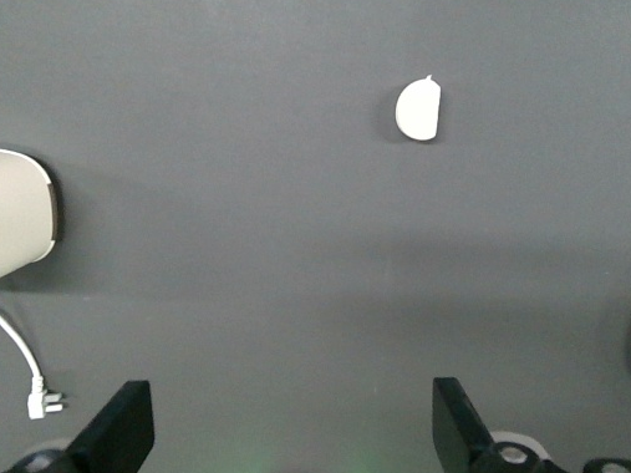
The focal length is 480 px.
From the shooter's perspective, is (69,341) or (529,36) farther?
(69,341)

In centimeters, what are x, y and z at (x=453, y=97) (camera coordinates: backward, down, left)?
(-52.3, -15.2, -15.2)

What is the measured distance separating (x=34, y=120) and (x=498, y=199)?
0.545 m

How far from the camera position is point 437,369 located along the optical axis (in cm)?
61.3

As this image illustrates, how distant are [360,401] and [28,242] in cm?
44.1

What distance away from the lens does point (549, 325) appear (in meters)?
0.587

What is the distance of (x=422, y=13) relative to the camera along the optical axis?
1.647ft

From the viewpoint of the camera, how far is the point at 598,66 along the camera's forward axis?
503 millimetres

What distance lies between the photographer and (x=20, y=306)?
627 mm

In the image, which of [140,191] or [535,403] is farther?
[535,403]

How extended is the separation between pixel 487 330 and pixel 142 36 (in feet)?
1.735

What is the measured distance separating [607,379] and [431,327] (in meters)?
0.235

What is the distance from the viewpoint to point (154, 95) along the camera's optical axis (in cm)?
54.4

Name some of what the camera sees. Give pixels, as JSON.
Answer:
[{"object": "loose plug cord", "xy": [37, 402]}]

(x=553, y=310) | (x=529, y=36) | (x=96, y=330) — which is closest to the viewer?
(x=529, y=36)

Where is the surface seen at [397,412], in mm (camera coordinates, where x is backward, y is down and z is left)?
(-634, 231, -108)

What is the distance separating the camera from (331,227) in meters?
0.572

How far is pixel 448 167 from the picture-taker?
1.784ft
